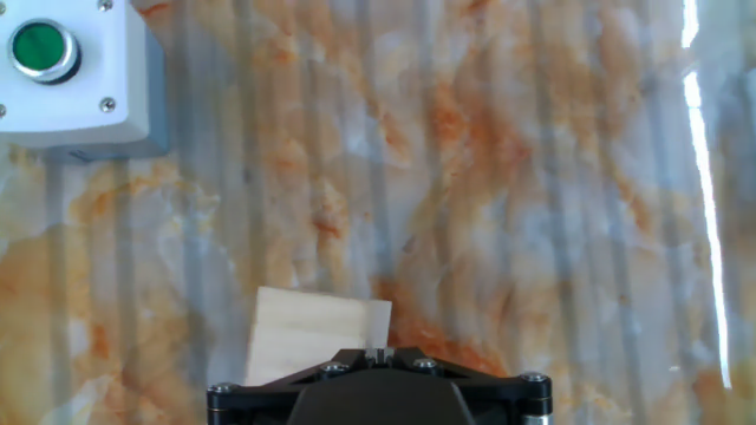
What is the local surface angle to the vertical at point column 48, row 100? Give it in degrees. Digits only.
88
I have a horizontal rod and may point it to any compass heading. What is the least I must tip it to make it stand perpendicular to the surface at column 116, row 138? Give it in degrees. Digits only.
0
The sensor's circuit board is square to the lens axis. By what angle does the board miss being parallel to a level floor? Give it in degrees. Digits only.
8
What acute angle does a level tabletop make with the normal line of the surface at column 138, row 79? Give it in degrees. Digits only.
0
